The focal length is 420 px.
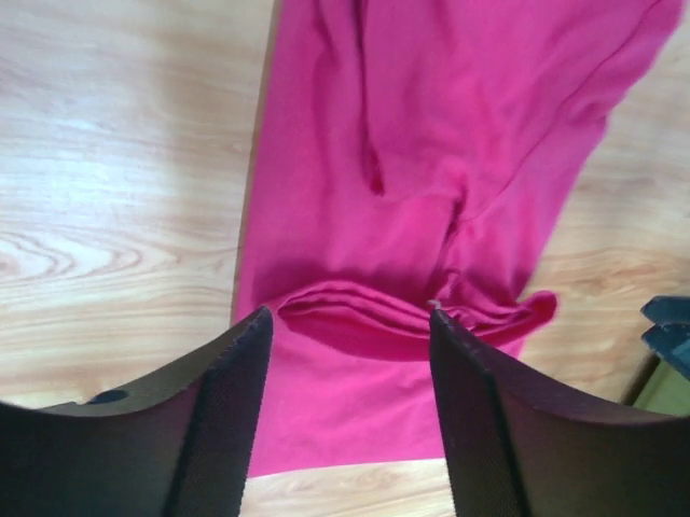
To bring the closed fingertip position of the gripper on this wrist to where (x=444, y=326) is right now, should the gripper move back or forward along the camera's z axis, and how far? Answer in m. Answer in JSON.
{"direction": "back", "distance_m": 0.029}

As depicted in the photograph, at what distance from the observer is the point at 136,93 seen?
17.4 centimetres

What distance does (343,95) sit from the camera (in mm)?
203

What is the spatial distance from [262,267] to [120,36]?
0.120m

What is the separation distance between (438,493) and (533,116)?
0.371 metres

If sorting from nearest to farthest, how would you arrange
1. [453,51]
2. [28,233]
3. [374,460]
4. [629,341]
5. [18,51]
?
[18,51], [28,233], [453,51], [374,460], [629,341]

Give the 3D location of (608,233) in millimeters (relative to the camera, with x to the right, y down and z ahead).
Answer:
(200, -22, 325)

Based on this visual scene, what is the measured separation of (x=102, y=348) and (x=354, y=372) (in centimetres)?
15.0

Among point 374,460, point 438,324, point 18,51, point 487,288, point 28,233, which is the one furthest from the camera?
point 374,460

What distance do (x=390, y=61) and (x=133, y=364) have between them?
0.693 feet

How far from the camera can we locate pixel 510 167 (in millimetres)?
241

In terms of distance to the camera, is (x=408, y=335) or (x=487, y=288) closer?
(x=408, y=335)

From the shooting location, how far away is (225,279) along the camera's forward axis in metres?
0.230

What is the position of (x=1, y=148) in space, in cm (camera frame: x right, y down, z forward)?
(-14.1, -4.6, 16.7)

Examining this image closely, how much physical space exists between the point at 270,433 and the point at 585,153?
10.91 inches

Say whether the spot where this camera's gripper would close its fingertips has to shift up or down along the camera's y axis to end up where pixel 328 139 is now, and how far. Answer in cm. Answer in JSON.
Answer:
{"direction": "up", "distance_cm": 8.1}

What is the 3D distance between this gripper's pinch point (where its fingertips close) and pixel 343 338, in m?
0.109

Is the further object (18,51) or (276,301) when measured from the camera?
(276,301)

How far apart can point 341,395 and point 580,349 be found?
9.56 inches

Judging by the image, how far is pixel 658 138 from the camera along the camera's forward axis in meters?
0.295

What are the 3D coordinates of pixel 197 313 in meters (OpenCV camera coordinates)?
(-0.086, 0.029, 0.233)

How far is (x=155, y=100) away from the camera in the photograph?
17.8 cm

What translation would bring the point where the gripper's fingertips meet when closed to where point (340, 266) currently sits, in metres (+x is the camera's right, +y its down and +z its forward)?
(-0.006, -0.018, 0.090)

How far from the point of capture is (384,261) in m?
0.248

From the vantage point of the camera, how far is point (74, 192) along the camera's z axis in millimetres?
183

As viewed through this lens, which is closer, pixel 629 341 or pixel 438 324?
pixel 438 324

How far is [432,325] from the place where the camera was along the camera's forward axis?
0.445 feet
